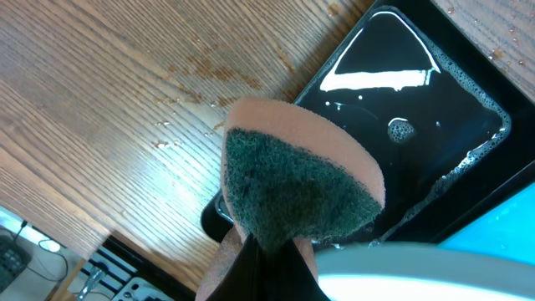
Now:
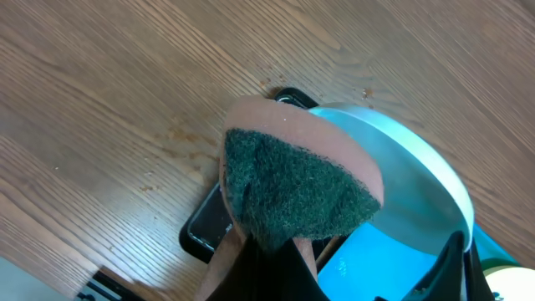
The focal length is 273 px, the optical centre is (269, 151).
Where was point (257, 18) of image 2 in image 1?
out of view
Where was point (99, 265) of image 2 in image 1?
[110, 229]
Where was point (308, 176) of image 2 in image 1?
moved
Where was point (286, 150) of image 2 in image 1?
moved
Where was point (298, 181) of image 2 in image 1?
moved
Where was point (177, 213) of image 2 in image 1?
[202, 180]
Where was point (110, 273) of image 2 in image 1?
[124, 240]
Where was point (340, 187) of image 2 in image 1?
moved
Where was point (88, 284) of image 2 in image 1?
[98, 251]
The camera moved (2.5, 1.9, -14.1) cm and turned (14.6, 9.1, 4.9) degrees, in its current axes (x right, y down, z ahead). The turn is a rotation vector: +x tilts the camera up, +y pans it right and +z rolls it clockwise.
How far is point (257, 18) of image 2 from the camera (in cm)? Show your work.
Same point in image 1: out of view, so can't triangulate
Estimated depth: about 38.8 cm
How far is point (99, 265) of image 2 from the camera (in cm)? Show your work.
Same point in image 1: (110, 229)
Lens distortion: small
Corrected for the turn = (110, 229) rotated by (-14.6, -9.1, -4.9) degrees = (30, 348)
Disparity in y = 348 - 265 = 83 px
Pixels from centre = 348 - 151 = 197 px
Depth = (focal length * move down - pixels from centre * move ahead) / disparity = (273 * 1.9 - 197 * (-14.1)) / 83 = (518.7 - (-2777.7)) / 83 = 3296.4 / 83 = 39.7 cm
